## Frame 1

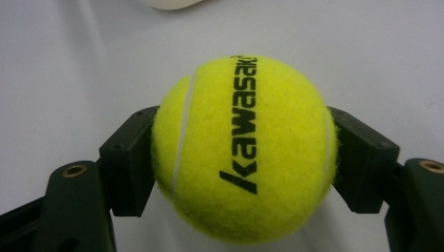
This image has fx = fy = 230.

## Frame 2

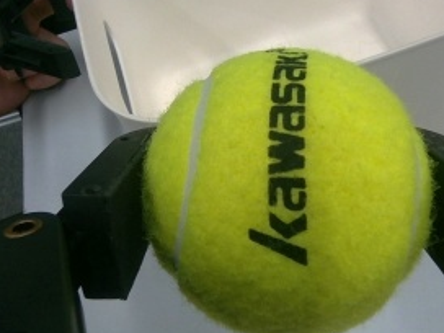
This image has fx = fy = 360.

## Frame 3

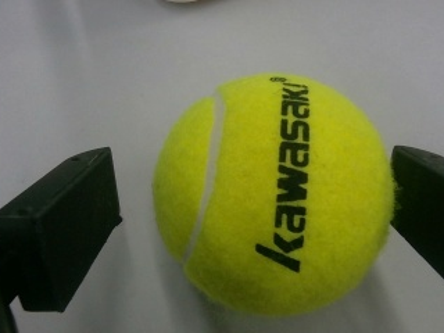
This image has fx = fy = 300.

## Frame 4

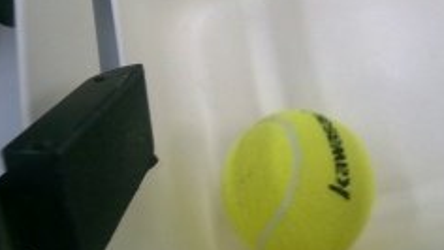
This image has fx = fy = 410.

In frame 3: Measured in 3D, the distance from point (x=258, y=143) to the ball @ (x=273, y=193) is 1.1 cm.
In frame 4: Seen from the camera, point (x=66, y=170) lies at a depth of 7.0 cm.
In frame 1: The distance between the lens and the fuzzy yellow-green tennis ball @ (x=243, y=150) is 6.3 cm.
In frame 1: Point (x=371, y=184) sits 7.2 cm from the camera.
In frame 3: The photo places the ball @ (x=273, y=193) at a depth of 6.1 cm.
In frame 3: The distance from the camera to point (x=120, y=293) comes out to 11.3 cm.
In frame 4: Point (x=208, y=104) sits 24.4 cm from the camera.
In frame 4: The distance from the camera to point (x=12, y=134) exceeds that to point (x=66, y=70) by 14.6 cm.
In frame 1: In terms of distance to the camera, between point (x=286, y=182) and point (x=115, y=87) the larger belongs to point (x=115, y=87).
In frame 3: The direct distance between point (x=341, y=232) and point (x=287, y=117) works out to 2.7 cm.
